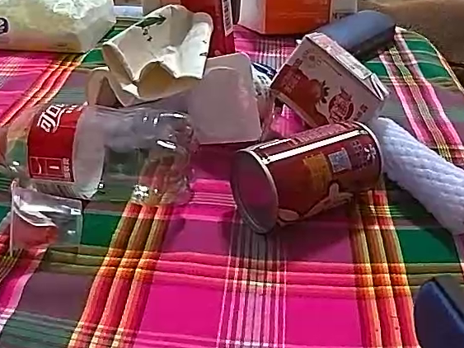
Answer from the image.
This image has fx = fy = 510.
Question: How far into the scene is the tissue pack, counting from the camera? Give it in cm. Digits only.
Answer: 51.6

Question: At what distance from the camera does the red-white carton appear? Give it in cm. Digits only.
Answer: 34.1

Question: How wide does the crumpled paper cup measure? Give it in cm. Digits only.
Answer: 7.8

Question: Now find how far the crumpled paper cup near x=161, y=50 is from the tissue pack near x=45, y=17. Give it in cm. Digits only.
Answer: 20.2

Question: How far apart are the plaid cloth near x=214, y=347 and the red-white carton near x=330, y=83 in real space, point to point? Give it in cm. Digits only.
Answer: 19.6

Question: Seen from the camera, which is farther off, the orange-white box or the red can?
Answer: orange-white box

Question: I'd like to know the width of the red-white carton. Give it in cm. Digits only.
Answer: 7.1

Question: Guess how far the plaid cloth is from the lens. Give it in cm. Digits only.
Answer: 22.2

